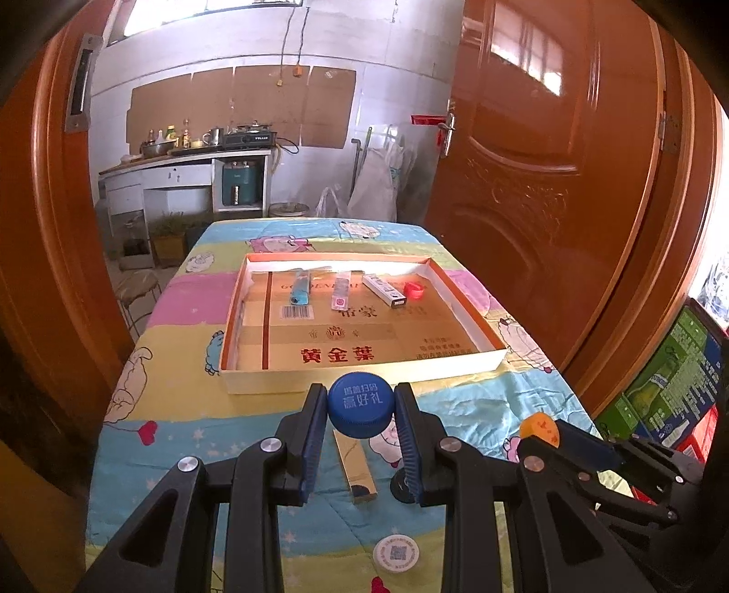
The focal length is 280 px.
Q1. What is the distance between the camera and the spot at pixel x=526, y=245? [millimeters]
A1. About 639 millimeters.

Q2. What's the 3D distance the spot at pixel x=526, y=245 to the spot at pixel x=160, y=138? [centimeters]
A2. About 233.2 centimeters.

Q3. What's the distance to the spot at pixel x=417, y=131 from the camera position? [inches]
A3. About 66.5 inches.

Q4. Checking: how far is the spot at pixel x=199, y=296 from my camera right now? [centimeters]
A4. About 33.6 centimeters.

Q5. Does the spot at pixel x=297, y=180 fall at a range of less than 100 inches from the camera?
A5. Yep.

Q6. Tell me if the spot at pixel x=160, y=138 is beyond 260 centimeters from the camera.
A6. Nope.

